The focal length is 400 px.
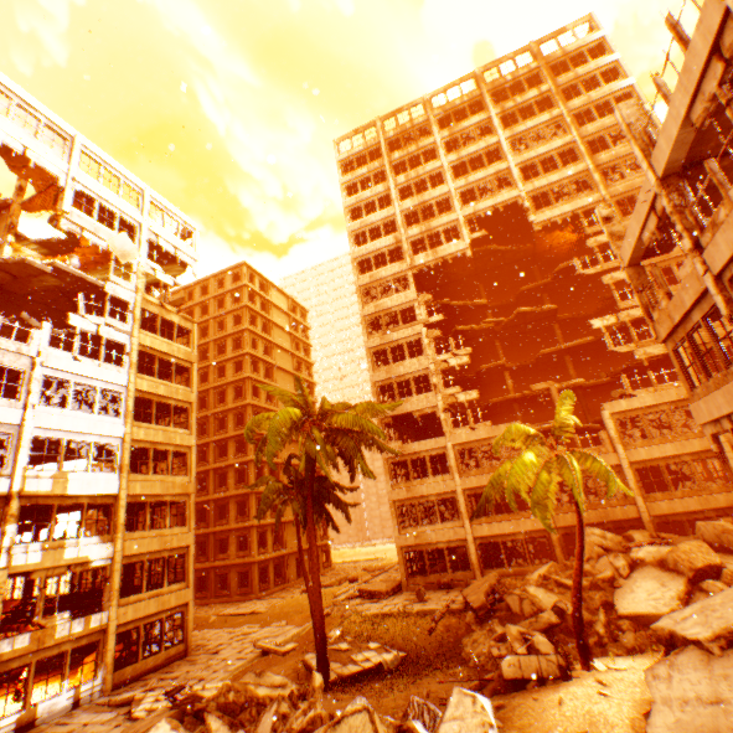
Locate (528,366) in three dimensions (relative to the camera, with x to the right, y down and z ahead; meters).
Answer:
(14.34, -0.08, 35.32)

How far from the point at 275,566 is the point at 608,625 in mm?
33516

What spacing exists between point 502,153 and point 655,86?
25991 millimetres

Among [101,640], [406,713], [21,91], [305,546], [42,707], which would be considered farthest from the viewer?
[305,546]

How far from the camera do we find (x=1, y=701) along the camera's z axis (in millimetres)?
18538

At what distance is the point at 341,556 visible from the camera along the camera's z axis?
59.6 m

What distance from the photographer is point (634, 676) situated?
38.6 ft

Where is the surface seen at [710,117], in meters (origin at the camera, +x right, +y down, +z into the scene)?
(7.41, -5.40, 8.51)

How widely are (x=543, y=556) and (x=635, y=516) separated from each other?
9.13m

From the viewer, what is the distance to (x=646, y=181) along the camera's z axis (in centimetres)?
1167

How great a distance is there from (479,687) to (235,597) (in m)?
31.2

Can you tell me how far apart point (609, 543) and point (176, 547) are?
80.4 ft

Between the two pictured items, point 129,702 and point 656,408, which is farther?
point 656,408

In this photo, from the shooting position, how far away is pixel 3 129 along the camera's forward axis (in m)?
19.9

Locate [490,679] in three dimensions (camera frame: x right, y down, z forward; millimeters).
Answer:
(3657, 9209, 12090)

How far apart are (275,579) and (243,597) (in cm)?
368

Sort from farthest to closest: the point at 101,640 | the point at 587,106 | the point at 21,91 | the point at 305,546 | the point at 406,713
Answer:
the point at 305,546, the point at 587,106, the point at 21,91, the point at 101,640, the point at 406,713

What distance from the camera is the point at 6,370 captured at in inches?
699

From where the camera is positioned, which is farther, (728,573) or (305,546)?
(305,546)

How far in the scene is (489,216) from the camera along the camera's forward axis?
33762 millimetres

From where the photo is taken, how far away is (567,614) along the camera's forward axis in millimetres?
16527

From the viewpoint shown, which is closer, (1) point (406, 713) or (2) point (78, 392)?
(1) point (406, 713)

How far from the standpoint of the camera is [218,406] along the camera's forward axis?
44.3m
